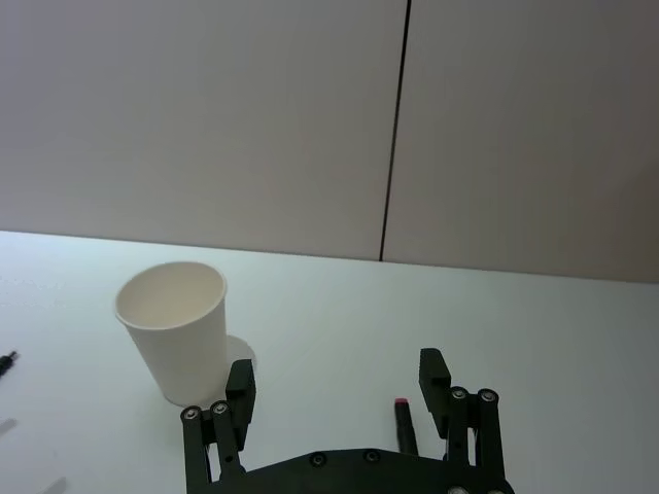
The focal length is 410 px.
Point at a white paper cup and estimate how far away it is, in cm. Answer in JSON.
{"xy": [175, 329], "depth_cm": 30.4}
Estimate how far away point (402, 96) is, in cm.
43.5
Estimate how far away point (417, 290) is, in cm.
53.6
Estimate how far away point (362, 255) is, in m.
0.556
